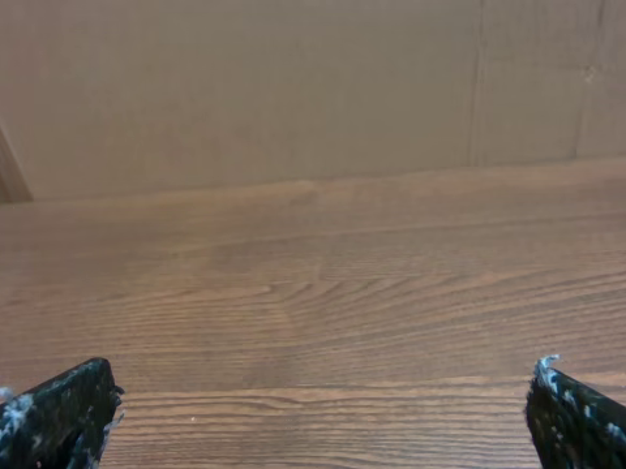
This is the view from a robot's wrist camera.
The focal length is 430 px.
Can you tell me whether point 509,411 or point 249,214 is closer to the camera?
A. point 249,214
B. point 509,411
B
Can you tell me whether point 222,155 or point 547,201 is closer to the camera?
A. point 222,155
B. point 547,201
B
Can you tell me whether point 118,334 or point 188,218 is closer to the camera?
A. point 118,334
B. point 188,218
A
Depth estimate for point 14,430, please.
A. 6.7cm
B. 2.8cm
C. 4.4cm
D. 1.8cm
A
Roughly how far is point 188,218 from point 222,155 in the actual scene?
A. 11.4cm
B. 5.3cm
A
